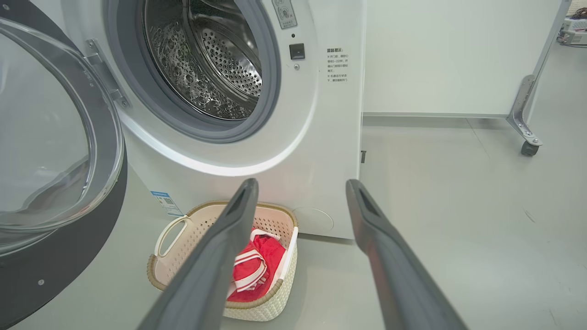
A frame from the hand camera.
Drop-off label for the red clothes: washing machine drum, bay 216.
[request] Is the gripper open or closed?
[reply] It is open.
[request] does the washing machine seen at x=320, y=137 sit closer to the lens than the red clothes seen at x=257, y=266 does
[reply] yes
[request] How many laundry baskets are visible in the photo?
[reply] One basket.
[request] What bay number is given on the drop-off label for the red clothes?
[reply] Bay 216.
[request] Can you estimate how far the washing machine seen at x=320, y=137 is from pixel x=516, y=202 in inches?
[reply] Straight line: 23.6 inches.
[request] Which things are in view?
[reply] In view are a washing machine with its door open, a basket holding red and white clothes, a wheeled stand leg, and two gripper fingers.
